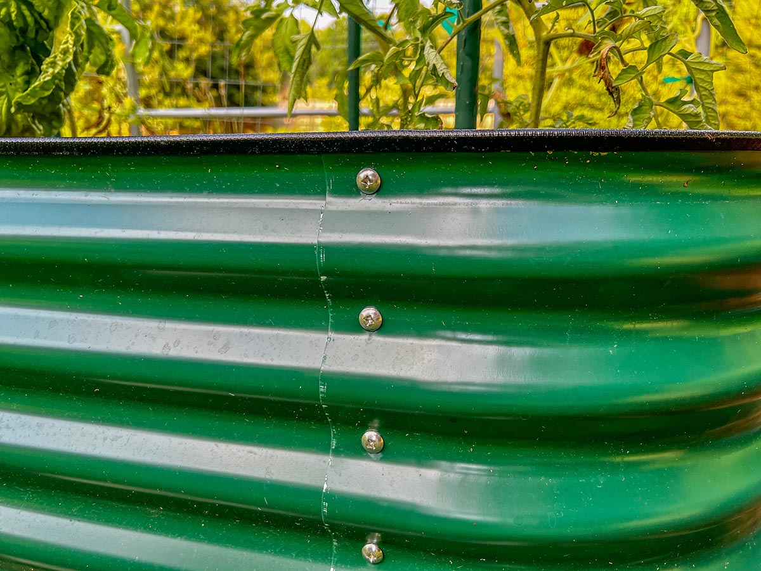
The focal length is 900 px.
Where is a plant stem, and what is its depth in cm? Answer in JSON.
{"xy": [539, 80], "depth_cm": 73.9}
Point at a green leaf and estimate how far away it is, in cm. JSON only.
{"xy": [300, 67], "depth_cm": 72.3}
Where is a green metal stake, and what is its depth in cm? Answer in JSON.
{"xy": [353, 75], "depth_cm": 92.6}
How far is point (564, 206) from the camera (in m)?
0.569
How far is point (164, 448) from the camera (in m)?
0.652
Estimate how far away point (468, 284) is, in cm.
57.9
